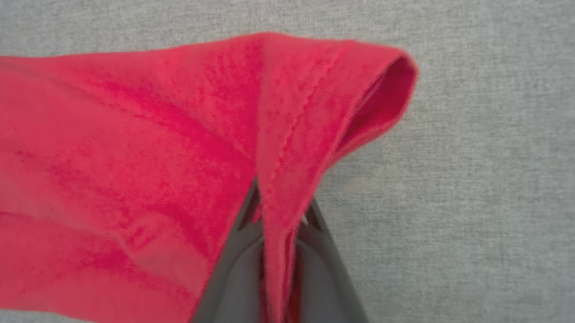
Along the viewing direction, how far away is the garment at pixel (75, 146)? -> 6.0 inches.
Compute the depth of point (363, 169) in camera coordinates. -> 5.5 inches.
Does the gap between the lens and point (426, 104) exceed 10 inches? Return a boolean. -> False
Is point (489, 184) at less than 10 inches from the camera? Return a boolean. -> True
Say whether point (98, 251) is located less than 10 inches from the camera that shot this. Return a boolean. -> True
